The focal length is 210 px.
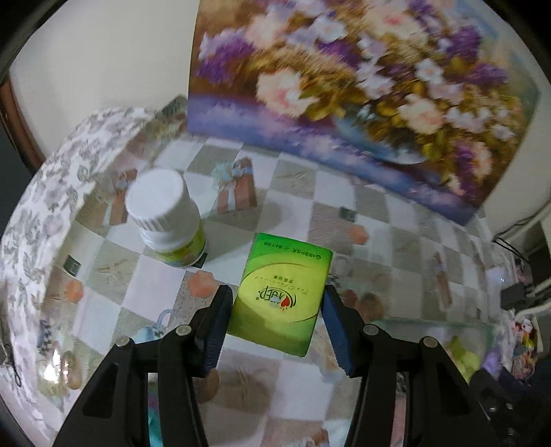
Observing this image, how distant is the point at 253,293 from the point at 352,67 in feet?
0.95

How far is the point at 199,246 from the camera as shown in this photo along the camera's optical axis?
0.651ft

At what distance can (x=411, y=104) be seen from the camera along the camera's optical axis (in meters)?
0.21

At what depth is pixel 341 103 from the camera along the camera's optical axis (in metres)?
0.24

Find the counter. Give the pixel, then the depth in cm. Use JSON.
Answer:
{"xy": [396, 241], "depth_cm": 27.2}

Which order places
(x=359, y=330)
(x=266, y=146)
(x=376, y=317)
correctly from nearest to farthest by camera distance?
(x=359, y=330) → (x=376, y=317) → (x=266, y=146)

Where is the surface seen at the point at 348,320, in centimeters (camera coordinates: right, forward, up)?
(3.4, 8.7, -3.9)

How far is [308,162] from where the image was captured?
1.035 ft

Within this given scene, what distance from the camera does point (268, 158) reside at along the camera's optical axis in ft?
1.00

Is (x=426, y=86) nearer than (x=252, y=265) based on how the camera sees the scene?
No

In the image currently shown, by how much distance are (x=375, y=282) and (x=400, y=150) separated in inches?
8.12

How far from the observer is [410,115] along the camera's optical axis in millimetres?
221

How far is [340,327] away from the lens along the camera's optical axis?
0.09 meters

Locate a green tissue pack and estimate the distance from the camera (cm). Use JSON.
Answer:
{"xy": [284, 292], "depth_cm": 11.3}

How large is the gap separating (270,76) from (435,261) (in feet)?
1.22

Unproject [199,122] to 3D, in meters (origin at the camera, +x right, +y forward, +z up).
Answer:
(-0.123, 0.296, 0.188)

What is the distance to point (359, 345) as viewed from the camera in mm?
72

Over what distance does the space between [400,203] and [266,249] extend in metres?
0.29

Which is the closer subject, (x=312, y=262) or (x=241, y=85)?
(x=312, y=262)
